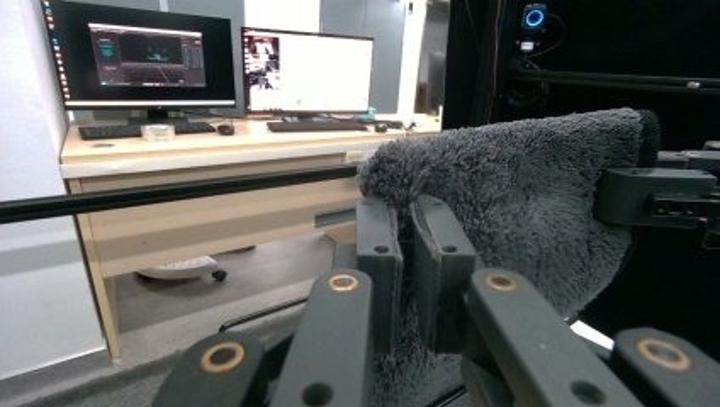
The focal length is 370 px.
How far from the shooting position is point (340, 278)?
7.2 cm

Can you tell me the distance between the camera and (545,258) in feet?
0.518

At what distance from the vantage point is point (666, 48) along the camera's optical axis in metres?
1.044

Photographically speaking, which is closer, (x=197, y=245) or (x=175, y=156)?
(x=175, y=156)

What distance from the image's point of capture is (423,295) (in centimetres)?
8.7

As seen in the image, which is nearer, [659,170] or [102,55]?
[659,170]

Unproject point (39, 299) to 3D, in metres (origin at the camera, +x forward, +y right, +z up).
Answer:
(1.091, -0.957, -0.286)

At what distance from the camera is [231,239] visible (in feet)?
4.607

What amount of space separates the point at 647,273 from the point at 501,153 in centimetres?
140.0

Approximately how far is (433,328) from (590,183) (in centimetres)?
12.3

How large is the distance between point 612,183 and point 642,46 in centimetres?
127.4

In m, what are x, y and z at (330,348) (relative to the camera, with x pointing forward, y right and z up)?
(0.053, -0.004, -0.021)

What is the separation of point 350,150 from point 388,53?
3531 millimetres

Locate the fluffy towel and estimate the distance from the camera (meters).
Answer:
(518,195), 0.142 meters

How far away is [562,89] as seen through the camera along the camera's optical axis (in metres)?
1.301

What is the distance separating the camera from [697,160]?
0.172 meters

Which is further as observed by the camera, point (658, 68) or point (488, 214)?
point (658, 68)

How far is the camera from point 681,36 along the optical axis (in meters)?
1.013
